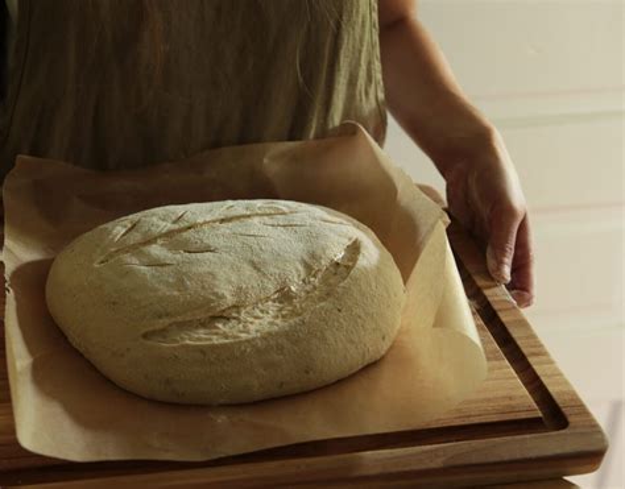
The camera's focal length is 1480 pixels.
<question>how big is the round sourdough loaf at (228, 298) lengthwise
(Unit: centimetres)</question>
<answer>26.0 cm</answer>
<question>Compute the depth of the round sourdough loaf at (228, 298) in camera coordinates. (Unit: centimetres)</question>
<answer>107.4 cm</answer>
